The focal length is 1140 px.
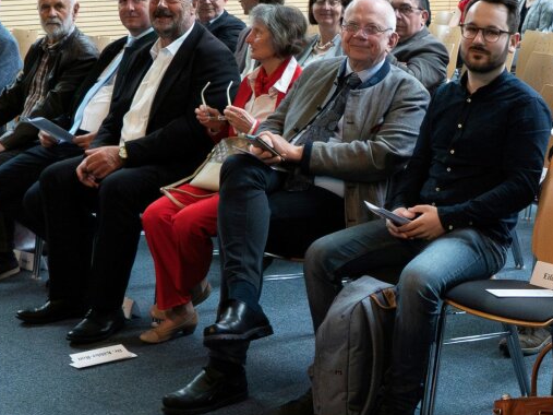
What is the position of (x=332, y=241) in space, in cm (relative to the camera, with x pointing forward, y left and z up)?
(352, -17, -11)

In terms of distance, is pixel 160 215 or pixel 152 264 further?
pixel 152 264

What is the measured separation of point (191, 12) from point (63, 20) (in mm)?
858

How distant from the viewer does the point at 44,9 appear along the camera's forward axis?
17.3 feet

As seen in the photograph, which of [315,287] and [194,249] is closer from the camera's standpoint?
[315,287]

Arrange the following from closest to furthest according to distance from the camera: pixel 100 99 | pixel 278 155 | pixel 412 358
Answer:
1. pixel 412 358
2. pixel 278 155
3. pixel 100 99

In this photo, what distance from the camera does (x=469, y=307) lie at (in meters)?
3.15

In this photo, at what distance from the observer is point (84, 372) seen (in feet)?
13.1

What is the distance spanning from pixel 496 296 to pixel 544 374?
816 mm

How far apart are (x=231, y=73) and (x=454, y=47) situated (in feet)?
10.9

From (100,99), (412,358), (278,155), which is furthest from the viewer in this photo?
(100,99)

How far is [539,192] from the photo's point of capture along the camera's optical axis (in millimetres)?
3552

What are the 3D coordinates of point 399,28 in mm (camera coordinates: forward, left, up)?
(4965, -541, 783)

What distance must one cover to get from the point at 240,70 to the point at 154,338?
1.59 metres

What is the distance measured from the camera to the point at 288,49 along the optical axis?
442 centimetres

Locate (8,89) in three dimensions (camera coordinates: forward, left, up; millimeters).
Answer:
(5620, 1278, 568)

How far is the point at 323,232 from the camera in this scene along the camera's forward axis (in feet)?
12.9

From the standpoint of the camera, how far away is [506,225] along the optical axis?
136 inches

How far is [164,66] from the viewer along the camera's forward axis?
465 centimetres

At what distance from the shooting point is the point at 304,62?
4.80 m

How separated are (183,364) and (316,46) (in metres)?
1.82

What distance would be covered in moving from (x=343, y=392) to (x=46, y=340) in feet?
4.97

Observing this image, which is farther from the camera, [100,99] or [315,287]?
[100,99]
